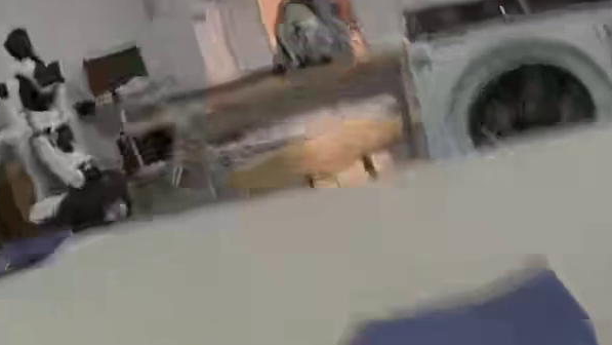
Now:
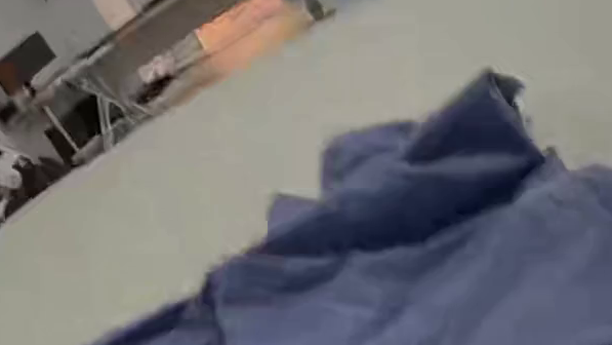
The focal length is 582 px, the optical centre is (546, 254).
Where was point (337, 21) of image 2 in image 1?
[430, 168]
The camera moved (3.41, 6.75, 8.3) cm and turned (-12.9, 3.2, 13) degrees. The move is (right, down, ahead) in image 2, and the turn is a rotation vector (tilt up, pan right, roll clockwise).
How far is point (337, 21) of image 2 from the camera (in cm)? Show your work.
In image 1: (430, 168)
Lens distortion: too large to triangulate
Estimated depth ≈ 85.0 cm
